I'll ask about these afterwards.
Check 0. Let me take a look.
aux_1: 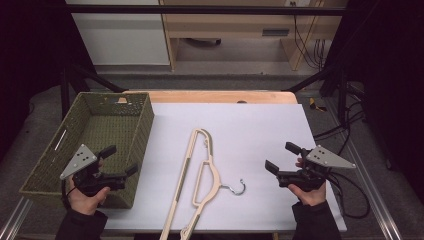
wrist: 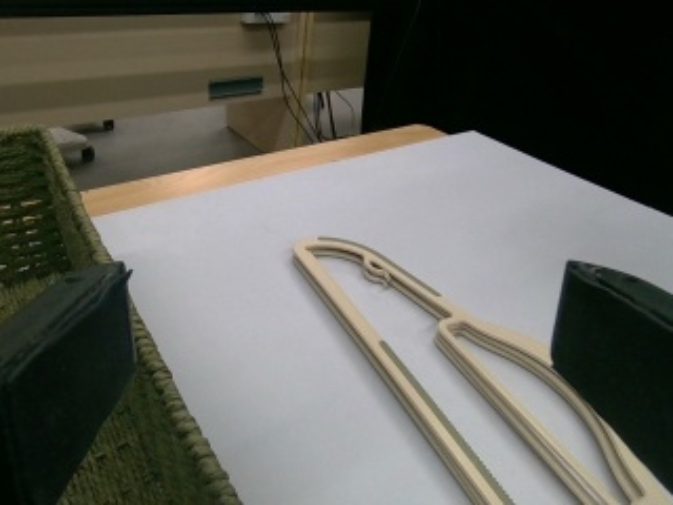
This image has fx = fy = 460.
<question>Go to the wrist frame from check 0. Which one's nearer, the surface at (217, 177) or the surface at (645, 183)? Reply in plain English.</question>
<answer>The surface at (217, 177) is the nearer one.</answer>
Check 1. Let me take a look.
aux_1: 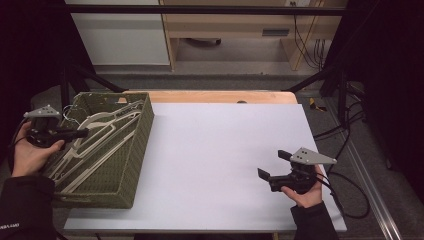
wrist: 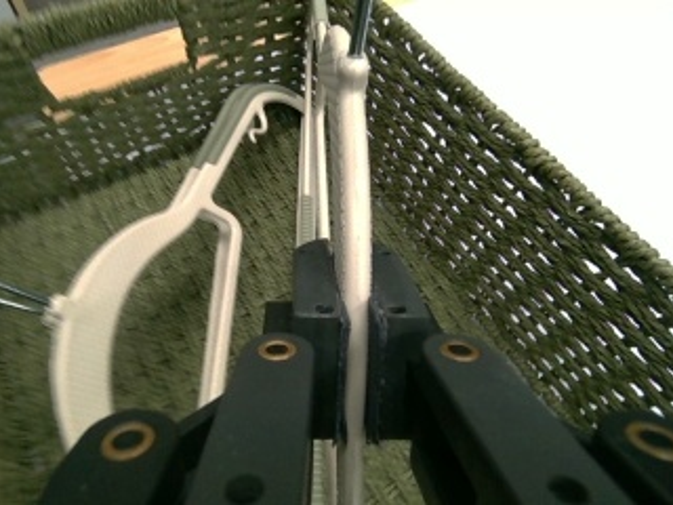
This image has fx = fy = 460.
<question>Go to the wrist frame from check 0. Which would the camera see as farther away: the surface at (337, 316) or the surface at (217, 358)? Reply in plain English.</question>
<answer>The surface at (337, 316) is further away.</answer>
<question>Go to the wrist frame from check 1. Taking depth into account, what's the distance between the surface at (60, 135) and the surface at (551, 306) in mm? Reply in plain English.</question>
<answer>Around 286 millimetres, point to point.</answer>
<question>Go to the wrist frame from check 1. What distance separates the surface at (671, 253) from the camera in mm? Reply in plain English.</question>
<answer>The surface at (671, 253) sits about 338 millimetres away.</answer>
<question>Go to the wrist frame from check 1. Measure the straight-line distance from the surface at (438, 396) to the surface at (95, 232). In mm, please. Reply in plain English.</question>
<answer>About 268 millimetres, straight-line.</answer>
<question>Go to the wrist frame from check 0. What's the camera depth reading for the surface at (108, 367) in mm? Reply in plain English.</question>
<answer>77 millimetres or so.</answer>
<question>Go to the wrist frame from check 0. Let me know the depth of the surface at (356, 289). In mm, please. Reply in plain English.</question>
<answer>About 390 millimetres.</answer>
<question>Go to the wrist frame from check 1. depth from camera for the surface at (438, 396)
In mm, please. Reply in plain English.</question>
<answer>About 68 millimetres from the camera.</answer>
